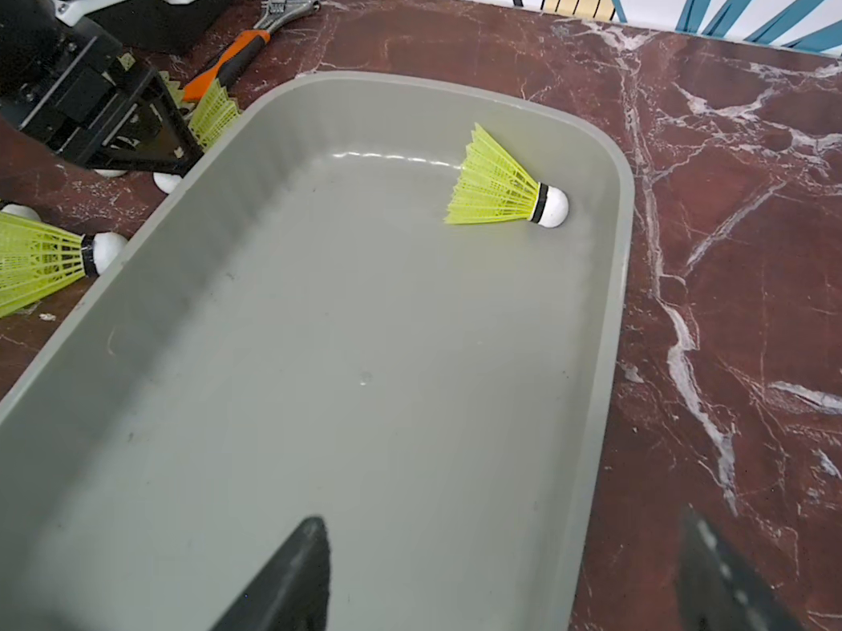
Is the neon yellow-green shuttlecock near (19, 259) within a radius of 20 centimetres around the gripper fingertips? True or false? false
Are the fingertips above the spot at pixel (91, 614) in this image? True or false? true
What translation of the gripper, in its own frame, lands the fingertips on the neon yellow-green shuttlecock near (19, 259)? left: 28.8 centimetres; down: 6.7 centimetres; forward: 21.5 centimetres
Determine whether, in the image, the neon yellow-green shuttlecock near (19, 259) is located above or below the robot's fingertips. above
